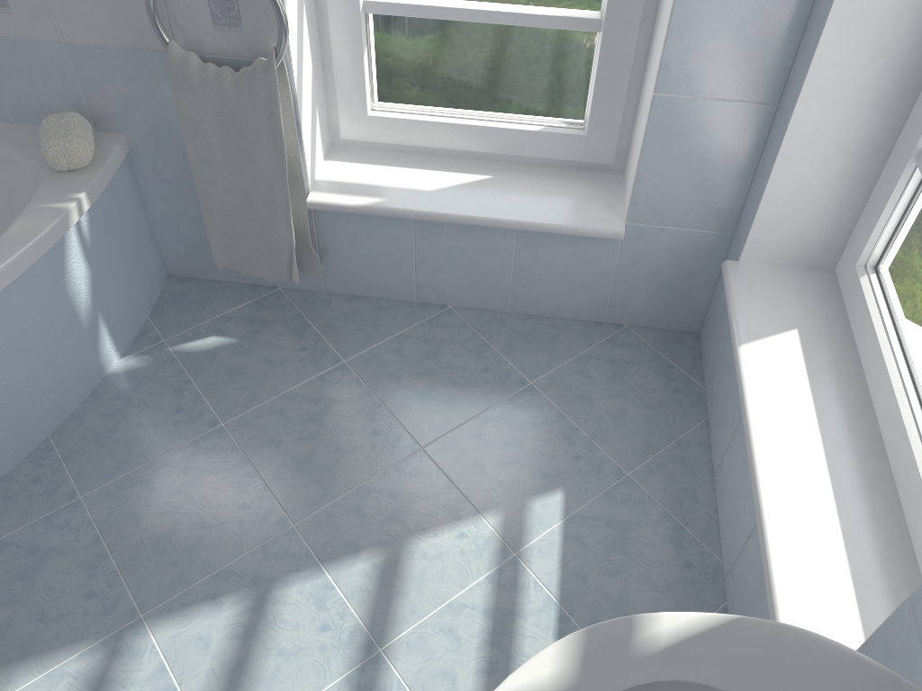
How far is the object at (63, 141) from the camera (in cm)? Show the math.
Opposite edges: (67, 111), (67, 171)
Actual size ≈ 13.3 cm
Apparent size = 171 - 111 = 60 px
Focal length ≈ 800 px
Distance = focal length · actual size / apparent size = 800 · 13.3 / 60 = 177.3 cm
